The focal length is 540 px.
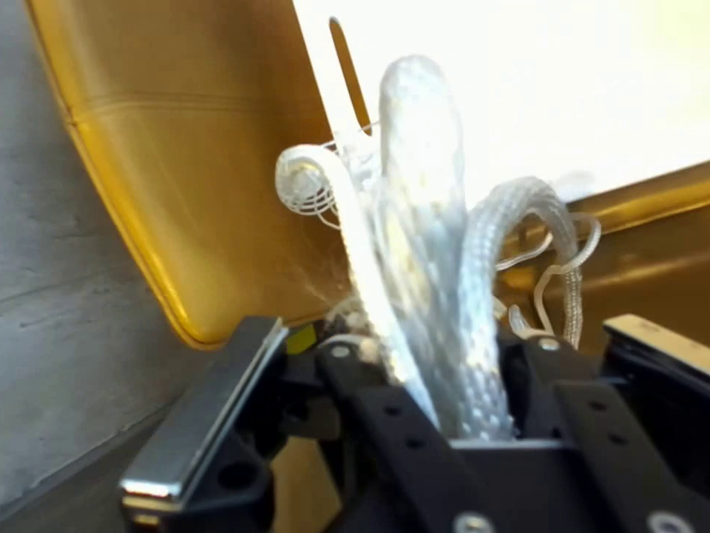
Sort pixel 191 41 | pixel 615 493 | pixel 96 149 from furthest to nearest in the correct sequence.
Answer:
pixel 191 41, pixel 96 149, pixel 615 493

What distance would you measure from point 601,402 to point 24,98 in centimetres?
55.1

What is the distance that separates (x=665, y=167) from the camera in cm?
30.4

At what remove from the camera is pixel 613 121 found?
1.497ft

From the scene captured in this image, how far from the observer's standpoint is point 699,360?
0.119 metres

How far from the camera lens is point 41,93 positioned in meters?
0.505

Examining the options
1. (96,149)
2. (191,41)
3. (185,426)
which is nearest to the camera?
(185,426)

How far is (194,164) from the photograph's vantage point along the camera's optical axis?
0.398 m

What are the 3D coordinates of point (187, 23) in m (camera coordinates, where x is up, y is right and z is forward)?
(0.194, -0.133, 0.430)

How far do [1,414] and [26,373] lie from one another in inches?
1.45

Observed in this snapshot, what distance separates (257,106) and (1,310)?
10.76 inches

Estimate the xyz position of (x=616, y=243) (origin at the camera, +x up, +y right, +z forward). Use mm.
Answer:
(20, 229, 481)

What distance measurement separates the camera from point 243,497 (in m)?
0.085

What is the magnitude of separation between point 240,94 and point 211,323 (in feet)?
0.692

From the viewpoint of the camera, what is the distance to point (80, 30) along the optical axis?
0.357 meters

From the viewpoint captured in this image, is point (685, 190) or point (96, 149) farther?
point (685, 190)

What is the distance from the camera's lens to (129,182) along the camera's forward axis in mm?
356

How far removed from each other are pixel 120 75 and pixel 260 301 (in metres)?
0.184

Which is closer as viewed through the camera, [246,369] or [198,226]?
[246,369]

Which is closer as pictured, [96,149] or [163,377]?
[96,149]

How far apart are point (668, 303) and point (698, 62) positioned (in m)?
0.196

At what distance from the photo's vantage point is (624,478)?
0.257ft

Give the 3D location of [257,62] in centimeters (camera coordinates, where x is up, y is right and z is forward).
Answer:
(18.3, -8.7, 48.5)
